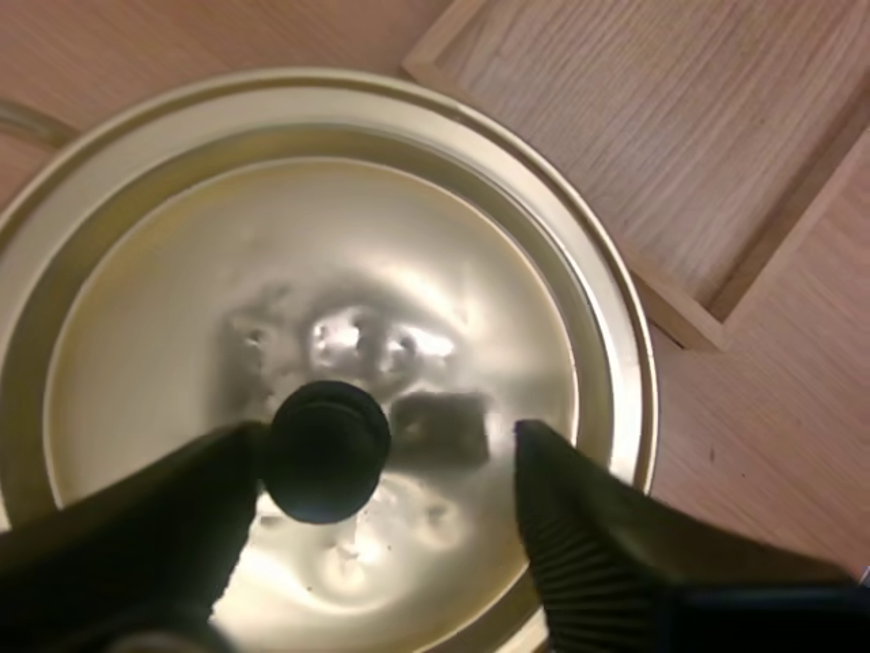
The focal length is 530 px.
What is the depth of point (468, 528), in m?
0.142
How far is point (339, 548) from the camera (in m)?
0.137
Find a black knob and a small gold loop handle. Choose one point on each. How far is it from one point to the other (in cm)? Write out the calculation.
Black knob: pixel (324, 449), depth ≈ 11.5 cm
Small gold loop handle: pixel (22, 121), depth ≈ 17.7 cm
Gap across the image ≈ 15.1 cm
Depth gap = 17.7 - 11.5 = 6.2 cm
Total distance = sqrt(gap across the image^2 + depth gap^2) = sqrt(15.1^2 + 6.2^2) = 16.3 cm
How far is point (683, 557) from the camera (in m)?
0.065
